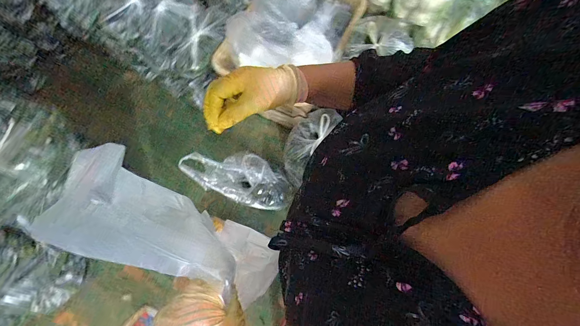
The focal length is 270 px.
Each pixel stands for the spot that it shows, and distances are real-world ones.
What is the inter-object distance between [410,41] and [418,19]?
0.193 meters

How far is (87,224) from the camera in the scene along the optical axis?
0.964 ft

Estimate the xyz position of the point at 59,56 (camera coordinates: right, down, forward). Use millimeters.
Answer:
(-1213, -558, 1425)

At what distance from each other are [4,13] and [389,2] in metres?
1.807

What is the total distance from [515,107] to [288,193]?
3.673 ft

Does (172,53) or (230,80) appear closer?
(230,80)

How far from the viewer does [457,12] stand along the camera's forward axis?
1282 mm

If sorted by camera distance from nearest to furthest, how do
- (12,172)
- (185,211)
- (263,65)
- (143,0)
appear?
(185,211)
(12,172)
(263,65)
(143,0)

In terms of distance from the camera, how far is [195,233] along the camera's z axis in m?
0.370

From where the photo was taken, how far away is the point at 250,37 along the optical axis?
1039mm

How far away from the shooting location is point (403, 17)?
1.362 m

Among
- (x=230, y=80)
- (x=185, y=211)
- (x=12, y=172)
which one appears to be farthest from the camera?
(x=12, y=172)

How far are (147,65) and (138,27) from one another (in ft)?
0.665

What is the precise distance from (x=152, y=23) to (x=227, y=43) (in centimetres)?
33.9

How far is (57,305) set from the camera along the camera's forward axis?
3.657 ft

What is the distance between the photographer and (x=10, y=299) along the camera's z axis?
0.969 meters

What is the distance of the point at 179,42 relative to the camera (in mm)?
1217

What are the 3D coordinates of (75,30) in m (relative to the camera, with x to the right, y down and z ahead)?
(-1.105, -0.683, 1.397)

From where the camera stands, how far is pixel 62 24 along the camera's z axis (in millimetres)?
1359

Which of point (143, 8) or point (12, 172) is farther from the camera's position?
point (143, 8)

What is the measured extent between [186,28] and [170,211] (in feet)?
3.531

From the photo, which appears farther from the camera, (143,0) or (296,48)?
(143,0)

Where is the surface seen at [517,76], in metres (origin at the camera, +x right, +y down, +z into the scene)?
(0.191, -0.073, 0.229)
